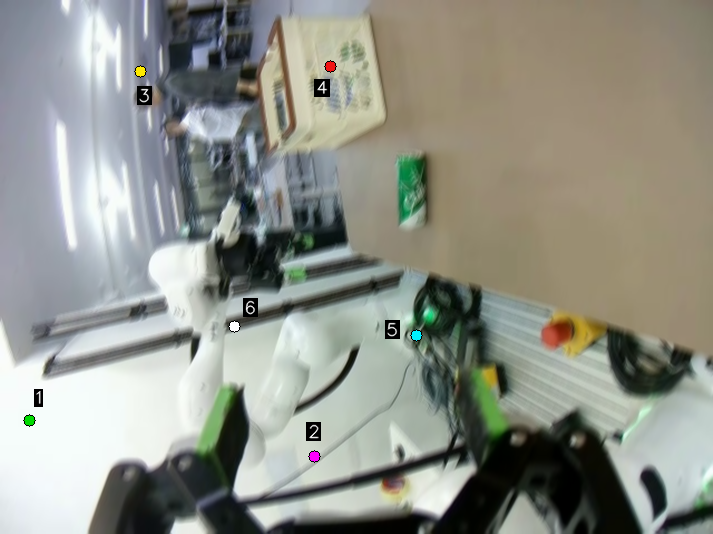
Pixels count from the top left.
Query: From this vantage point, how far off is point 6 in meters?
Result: 1.62 m
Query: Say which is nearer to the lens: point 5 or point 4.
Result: point 4
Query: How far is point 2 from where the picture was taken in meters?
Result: 2.01 m
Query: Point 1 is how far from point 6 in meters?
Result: 1.25 m
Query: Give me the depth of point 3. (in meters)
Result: 5.35 m
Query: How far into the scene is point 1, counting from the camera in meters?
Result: 1.42 m
